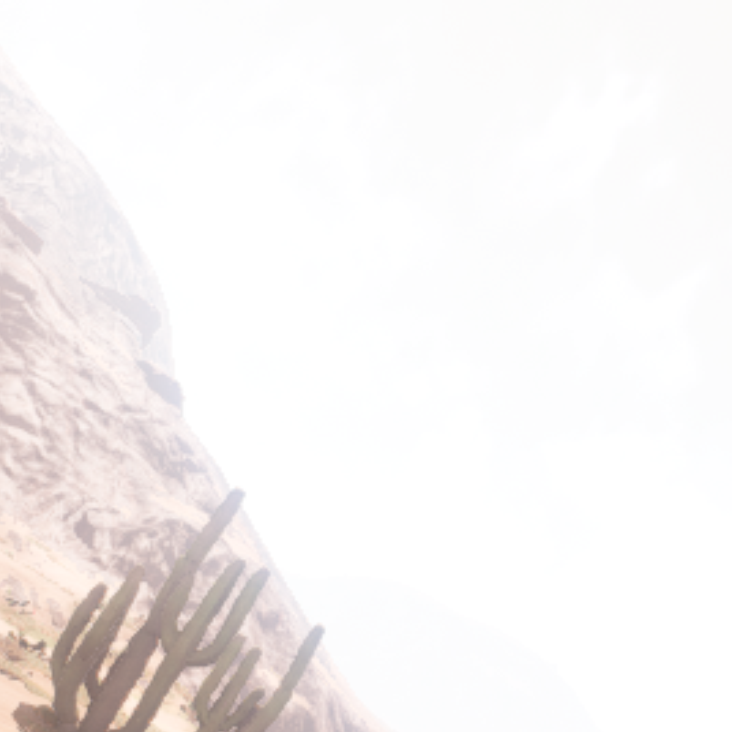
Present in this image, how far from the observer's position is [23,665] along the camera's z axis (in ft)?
66.1

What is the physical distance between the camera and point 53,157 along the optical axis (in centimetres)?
8423

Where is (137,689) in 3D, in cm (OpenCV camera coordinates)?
(-741, 1058, 2683)

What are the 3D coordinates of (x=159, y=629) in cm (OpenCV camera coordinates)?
(-399, 516, 1618)

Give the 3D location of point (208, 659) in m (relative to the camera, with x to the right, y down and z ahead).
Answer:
(-2.94, 5.54, 15.55)

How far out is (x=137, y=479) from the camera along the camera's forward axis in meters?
51.5

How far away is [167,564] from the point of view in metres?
46.5

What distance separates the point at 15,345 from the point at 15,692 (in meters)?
38.1

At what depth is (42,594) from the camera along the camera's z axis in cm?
2859

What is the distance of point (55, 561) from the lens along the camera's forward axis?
132ft

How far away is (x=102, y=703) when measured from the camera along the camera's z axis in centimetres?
1539

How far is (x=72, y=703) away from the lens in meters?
14.9

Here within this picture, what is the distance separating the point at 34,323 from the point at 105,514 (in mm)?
14677

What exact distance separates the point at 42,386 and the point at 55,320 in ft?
29.1

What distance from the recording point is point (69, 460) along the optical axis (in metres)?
47.8

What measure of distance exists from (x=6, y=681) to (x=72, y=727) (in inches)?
115
